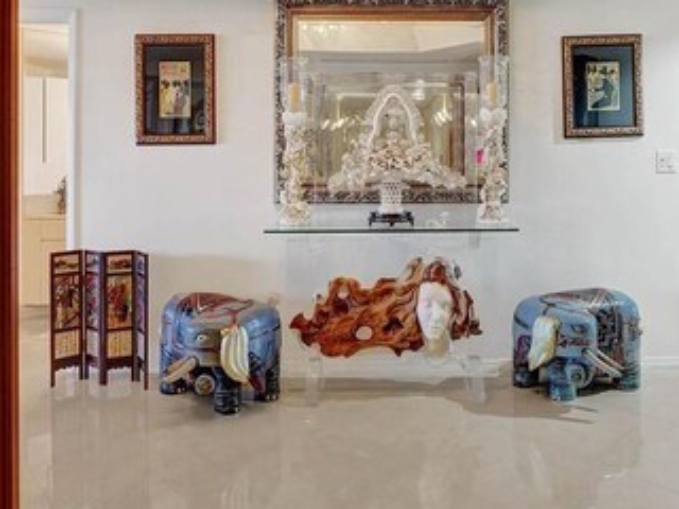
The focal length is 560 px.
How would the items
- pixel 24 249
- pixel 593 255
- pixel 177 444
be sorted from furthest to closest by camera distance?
pixel 24 249, pixel 593 255, pixel 177 444

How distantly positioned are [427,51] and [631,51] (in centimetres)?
126

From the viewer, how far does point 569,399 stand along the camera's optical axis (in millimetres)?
2996

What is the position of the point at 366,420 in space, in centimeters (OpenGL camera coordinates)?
(15, -78, -291)

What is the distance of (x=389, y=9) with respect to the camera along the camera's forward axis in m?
3.11

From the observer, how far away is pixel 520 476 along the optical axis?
7.81 ft

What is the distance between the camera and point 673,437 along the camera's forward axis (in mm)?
2626

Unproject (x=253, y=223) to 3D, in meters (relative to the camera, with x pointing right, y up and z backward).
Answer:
(-0.50, 0.22, -3.49)

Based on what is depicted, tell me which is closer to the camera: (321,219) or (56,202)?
(321,219)

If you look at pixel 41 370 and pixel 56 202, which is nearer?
pixel 41 370

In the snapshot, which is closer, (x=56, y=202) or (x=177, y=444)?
(x=177, y=444)

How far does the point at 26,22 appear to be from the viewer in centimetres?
333

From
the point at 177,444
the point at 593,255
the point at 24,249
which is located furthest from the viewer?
the point at 24,249

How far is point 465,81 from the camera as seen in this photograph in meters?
3.14

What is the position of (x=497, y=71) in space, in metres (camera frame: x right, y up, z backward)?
(0.94, 1.09, -3.08)

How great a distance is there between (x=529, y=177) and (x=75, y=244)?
2807 mm

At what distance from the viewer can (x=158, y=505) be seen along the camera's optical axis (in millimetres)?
2342

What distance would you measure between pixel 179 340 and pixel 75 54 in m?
1.85

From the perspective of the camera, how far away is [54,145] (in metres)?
5.28

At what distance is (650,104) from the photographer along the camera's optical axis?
3149mm

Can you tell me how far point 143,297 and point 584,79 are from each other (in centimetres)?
293

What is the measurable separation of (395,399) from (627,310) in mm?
1344

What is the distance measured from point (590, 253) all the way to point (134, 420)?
2.68 metres
